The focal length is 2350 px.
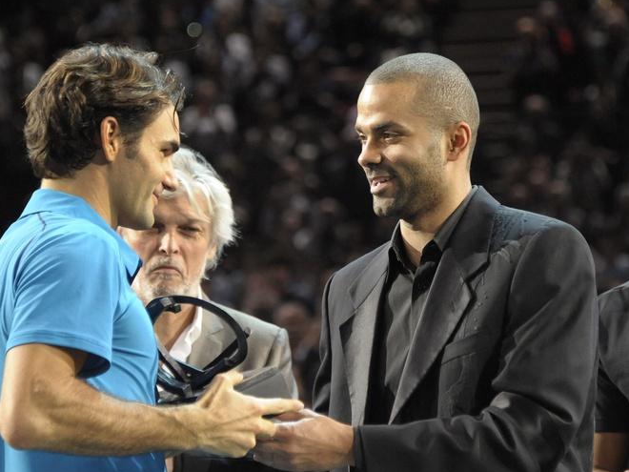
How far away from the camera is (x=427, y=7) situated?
27.1 m

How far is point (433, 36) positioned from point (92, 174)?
72.4 ft

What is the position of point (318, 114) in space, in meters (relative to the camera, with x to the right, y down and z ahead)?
(0.05, -1.29, 24.98)

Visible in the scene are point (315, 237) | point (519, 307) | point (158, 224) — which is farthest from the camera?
point (315, 237)

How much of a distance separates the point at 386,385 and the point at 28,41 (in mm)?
21656

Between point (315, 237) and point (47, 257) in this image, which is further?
point (315, 237)

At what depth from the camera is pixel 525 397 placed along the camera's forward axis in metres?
5.14

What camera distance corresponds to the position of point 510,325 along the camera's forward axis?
5.33 metres

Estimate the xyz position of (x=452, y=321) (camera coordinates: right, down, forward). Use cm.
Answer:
(32, 20, 540)

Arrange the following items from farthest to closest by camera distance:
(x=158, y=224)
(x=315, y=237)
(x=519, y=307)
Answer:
(x=315, y=237) > (x=158, y=224) > (x=519, y=307)

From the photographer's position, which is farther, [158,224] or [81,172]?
[158,224]

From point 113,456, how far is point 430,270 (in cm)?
143

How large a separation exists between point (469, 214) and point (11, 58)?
21213 mm

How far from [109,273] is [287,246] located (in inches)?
632

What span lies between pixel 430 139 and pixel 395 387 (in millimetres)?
624

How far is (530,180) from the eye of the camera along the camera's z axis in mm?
20612

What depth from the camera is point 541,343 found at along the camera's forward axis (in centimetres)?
519

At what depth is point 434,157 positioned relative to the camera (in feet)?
18.8

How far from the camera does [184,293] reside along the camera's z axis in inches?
294

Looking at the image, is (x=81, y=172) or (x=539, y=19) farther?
(x=539, y=19)

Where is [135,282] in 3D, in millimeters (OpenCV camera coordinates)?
(-574, 150, 7570)

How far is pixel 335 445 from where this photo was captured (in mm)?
5172

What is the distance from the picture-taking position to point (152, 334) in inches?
196
